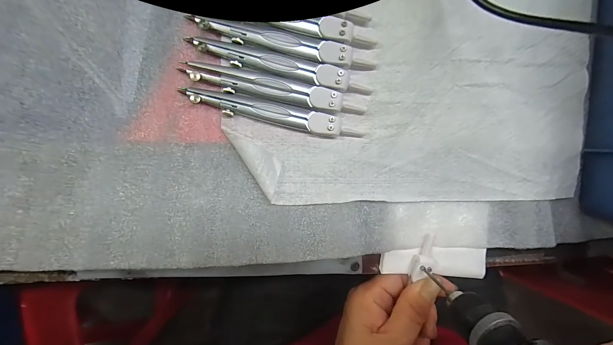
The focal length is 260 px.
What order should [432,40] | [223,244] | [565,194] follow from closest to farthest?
1. [223,244]
2. [432,40]
3. [565,194]

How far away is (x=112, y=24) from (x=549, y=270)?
0.505 metres

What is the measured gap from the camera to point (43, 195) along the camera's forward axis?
0.555ft

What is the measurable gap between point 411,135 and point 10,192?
0.276 meters

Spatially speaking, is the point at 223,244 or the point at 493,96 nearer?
the point at 223,244

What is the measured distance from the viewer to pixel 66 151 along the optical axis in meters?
0.172

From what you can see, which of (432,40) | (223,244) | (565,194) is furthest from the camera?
(565,194)

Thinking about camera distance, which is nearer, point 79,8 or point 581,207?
point 79,8

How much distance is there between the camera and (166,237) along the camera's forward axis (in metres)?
0.163

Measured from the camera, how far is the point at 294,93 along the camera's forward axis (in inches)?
7.23

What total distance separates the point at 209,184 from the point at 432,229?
0.173 metres

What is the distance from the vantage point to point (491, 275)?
369 mm

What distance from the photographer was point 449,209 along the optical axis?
21.1cm

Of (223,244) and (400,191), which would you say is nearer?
(223,244)

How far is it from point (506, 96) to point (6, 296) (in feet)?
1.946

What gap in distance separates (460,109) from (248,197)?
174 mm

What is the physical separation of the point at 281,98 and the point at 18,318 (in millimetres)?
478

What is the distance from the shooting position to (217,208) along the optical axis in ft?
0.559

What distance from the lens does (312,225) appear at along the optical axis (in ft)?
0.576

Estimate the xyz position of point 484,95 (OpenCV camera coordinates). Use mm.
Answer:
(139, -60, 203)

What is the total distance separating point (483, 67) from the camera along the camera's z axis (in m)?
0.202

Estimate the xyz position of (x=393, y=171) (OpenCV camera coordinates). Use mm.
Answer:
(66, 0, 199)

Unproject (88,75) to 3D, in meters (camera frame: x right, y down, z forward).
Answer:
(-0.146, -0.065, 0.174)
